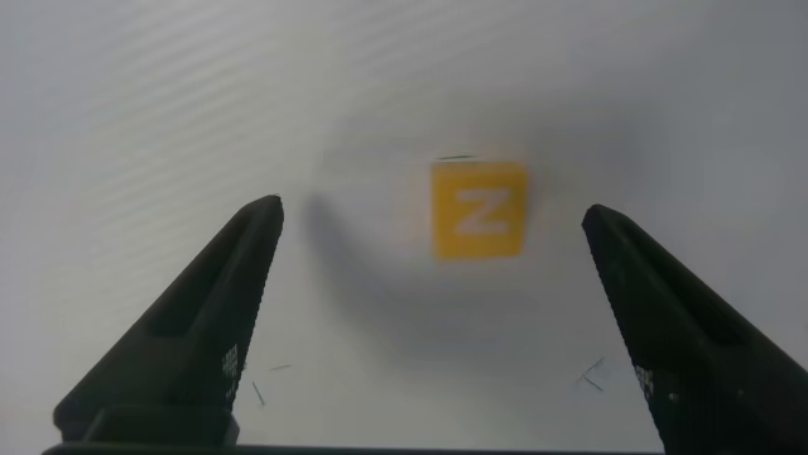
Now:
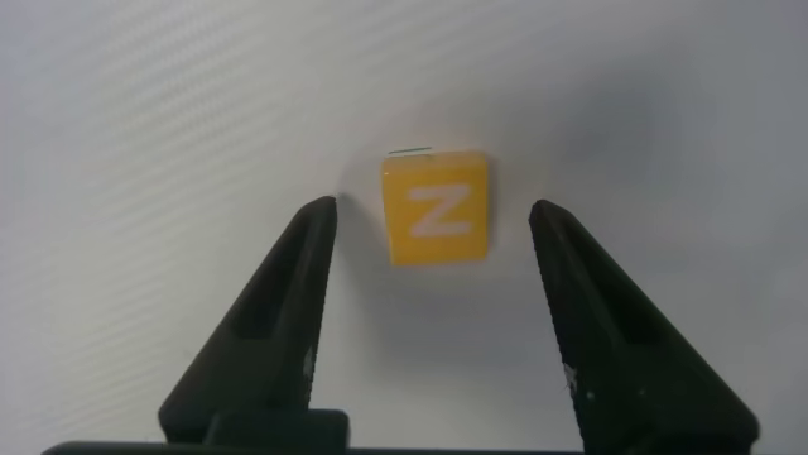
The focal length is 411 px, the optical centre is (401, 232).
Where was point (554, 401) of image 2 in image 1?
[571, 393]
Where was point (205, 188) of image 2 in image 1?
[268, 186]
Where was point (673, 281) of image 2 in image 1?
hidden
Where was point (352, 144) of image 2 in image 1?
[404, 151]
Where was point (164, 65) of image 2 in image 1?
[244, 76]
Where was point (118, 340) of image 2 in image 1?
hidden
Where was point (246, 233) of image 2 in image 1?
[302, 228]
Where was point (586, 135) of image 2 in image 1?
[609, 149]
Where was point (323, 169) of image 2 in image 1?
[376, 173]
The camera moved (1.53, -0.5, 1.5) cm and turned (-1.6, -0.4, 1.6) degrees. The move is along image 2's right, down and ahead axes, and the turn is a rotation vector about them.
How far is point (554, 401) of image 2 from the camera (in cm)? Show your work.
In image 1: (571, 393)
Lens distortion: small
Corrected for the turn = (571, 393) rotated by (1.6, 0.4, -1.6) degrees = (577, 376)
Parallax in y = 376 - 401 = -25 px
Pixels from centre = 376 - 232 = 144 px
Depth = (focal length * move down - pixels from centre * move ahead) / parallax = (411 * (-0.5) - 144 * 1.5) / (-25) = (-205.5 - 216) / (-25) = -421.5 / (-25) = 16.9 cm
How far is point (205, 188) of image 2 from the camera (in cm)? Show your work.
In image 1: (268, 186)
Lens distortion: small
Corrected for the turn = (268, 186) rotated by (1.6, 0.4, -1.6) degrees = (269, 178)
Parallax in x = 269 - 205 = 64 px
Pixels from centre = 269 - 401 = -132 px
Depth = (focal length * move right - pixels from centre * move ahead) / parallax = (411 * 1.53 - (-132) * 1.5) / 64 = (628.83 - (-198)) / 64 = 826.83 / 64 = 12.9 cm
